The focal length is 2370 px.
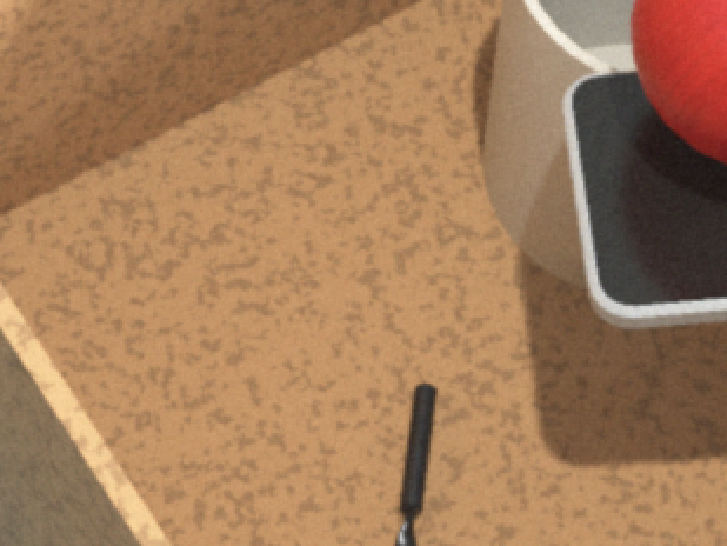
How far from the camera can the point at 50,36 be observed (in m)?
0.628

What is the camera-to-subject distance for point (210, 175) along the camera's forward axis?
0.692 m

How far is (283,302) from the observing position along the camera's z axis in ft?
2.203

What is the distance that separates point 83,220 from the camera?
683 millimetres

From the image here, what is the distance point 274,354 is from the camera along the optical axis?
66.3 centimetres

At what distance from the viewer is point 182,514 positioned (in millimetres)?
638

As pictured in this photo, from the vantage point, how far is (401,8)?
2.370 feet

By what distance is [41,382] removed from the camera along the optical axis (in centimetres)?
41.4

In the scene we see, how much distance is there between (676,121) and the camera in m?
0.535
